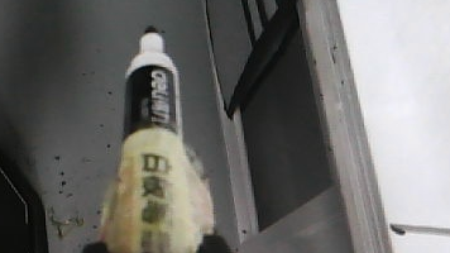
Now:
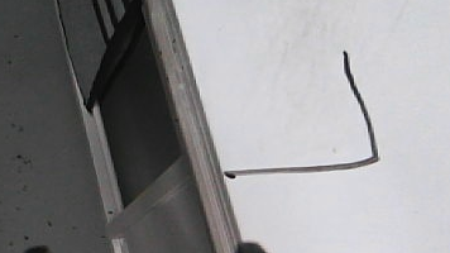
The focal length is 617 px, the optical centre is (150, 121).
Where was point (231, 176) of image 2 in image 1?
[400, 231]
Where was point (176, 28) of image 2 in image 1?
[337, 31]
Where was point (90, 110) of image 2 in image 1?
[230, 116]
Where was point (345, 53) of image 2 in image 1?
out of view
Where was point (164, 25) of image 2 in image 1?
[322, 27]
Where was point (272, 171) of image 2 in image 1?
out of view
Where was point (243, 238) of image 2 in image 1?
out of view
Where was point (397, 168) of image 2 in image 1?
out of view
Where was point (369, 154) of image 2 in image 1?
out of view
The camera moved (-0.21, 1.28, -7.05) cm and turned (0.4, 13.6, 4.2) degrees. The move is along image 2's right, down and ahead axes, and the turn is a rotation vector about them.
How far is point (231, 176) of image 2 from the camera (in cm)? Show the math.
Match in image 1: (400, 231)
Lens distortion: small
Corrected for the turn = (400, 231) rotated by (-0.4, -13.6, -4.2) degrees = (249, 216)
Shift in y = 216 - 176 = 40 px
Pixels from centre = 216 - 121 = 95 px
Depth = (focal length * move down - pixels from centre * move ahead) / shift = (617 * 1.28 - 95 * (-7.05)) / 40 = (789.76 - (-669.75)) / 40 = 1459.51 / 40 = 36.5 cm
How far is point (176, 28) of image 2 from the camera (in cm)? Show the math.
Match in image 1: (337, 31)
Lens distortion: small
Corrected for the turn = (337, 31) rotated by (-0.4, -13.6, -4.2) degrees = (179, 31)
Shift in x = 179 - 176 = 3 px, too small to triangulate
Estimated depth ≈ 40.7 cm
